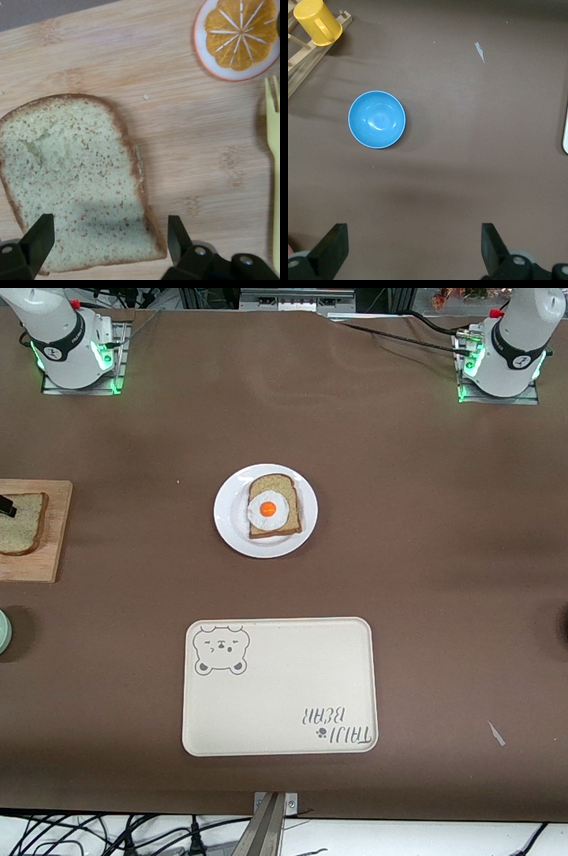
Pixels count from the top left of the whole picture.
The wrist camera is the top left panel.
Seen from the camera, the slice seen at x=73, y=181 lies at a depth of 0.174 m.
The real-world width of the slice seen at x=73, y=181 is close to 0.110 m.
